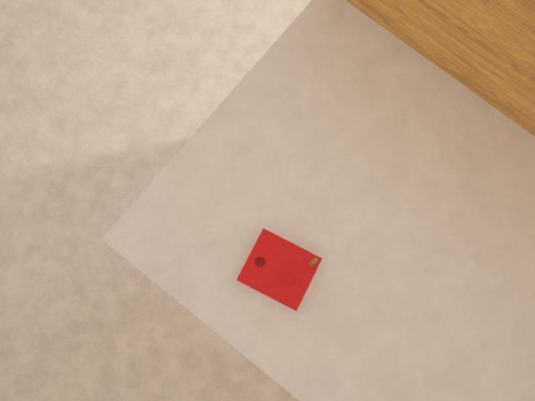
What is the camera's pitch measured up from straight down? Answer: about 13°
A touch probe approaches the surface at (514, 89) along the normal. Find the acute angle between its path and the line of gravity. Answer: about 90°
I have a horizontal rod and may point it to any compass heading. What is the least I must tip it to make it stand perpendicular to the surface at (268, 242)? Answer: about 90°
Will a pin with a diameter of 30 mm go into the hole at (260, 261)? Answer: no
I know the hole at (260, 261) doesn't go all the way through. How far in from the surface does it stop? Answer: about 12 mm
